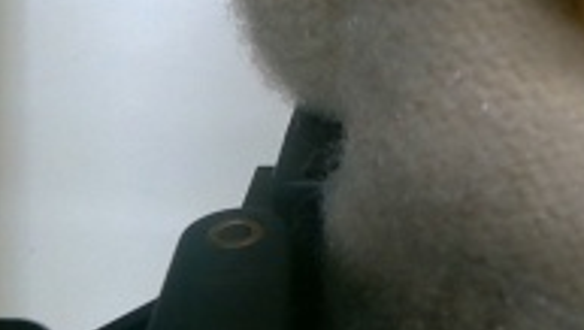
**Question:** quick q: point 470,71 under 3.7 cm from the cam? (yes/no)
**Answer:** no

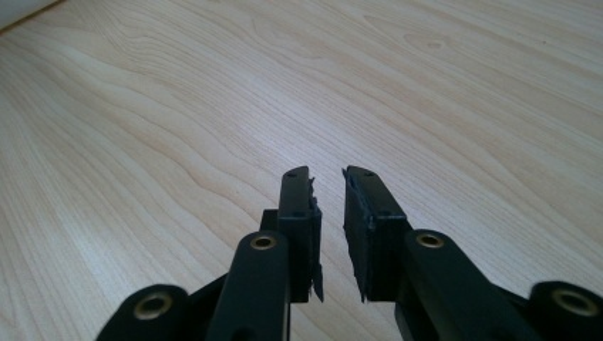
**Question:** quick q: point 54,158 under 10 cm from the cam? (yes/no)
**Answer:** no

